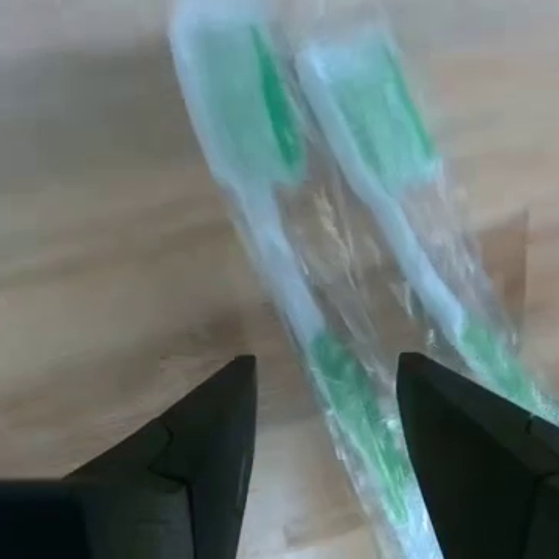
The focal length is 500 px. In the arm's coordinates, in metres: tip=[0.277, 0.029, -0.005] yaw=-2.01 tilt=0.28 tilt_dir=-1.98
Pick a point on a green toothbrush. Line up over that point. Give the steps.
Green toothbrush: at (280, 270)
Going straight down, the gripper lands at: (319, 352)
Offset right in the image ≈ -0.010 m
Offset up in the image ≈ 0.021 m
Image right, in the arm's axes = (cos(yaw), sin(yaw)) = (cos(-2.01), sin(-2.01)) = (-0.425, -0.905)
Image up, in the arm's axes = (-sin(yaw), cos(yaw)) = (0.905, -0.425)
Move = offset right × image right + offset up × image up = -0.010 × (-0.425, -0.905) + 0.021 × (0.905, -0.425) = (0.023, 0.000) m
Goal = tip + move = (0.277, 0.029) + (0.023, 0.000) = (0.300, 0.029) m
Length of the move = √(0.023² + 0.000²) = 0.023 m
Lined up before moving (within 0.02 m)? 0.023 ≥ 0.02, so no
